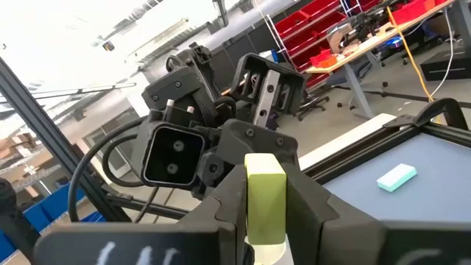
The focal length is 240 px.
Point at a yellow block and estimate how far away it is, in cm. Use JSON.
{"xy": [266, 172], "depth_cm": 8.9}
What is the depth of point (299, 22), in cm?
369.0
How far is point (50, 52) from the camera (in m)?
3.471
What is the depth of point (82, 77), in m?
3.985
